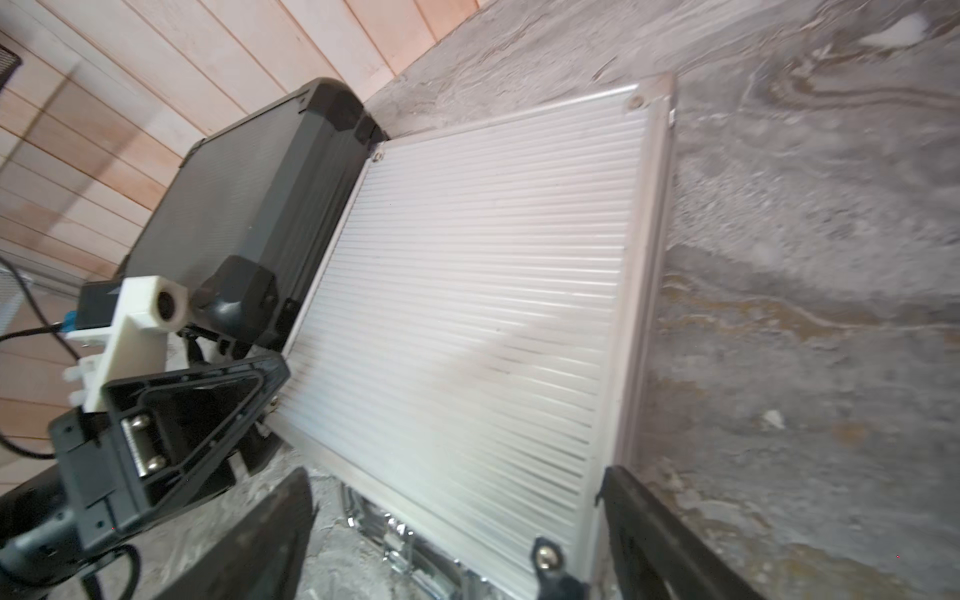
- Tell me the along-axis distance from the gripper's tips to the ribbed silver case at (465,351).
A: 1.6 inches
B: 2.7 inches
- B: 2.7 inches
